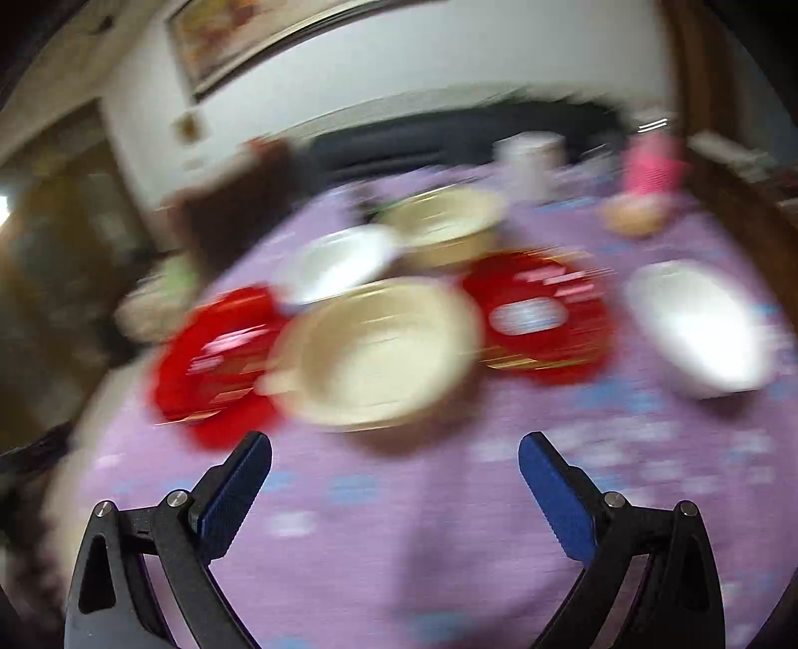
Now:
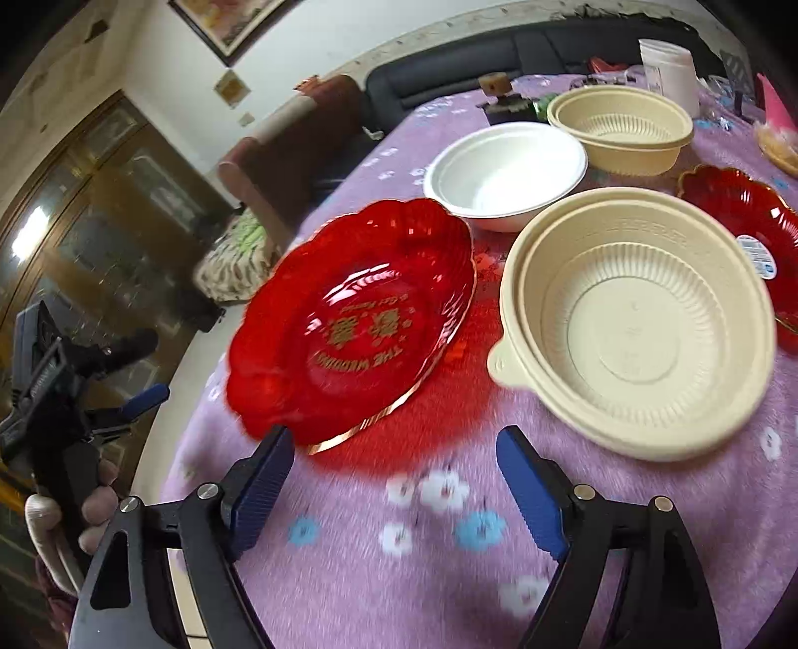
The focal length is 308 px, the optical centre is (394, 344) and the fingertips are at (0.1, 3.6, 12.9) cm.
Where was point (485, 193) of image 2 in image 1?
[324, 282]
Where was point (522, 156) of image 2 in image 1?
[351, 255]
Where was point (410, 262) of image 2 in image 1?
[273, 325]
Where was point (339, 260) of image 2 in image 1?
[232, 320]
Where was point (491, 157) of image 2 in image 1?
[333, 255]
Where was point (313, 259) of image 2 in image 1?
[214, 317]
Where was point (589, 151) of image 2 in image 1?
[406, 248]
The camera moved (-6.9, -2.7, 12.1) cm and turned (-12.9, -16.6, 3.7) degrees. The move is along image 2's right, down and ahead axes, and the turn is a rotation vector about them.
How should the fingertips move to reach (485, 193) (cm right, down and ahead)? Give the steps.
In image 1: (324, 282)
Lens distortion: too large to triangulate
Depth ~ 23.5 cm
Right of the camera ~ 7.9 cm
Down from the camera ~ -13.1 cm
From the fingertips = (right, down, depth) - fingertips = (7.9, -13.1, 23.5) - (0.1, 3.6, 12.9) = (7.8, -16.7, 10.6) cm
Between the fingers? no
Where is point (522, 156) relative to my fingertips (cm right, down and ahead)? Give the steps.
In image 1: (351, 255)
Lens distortion: too large to triangulate
Depth ~ 20.8 cm
Right of the camera ~ 10.9 cm
Down from the camera ~ -16.0 cm
From the fingertips = (right, down, depth) - fingertips = (10.9, -16.0, 20.8) - (0.1, 3.6, 12.9) = (10.8, -19.6, 7.9) cm
Between the fingers? no
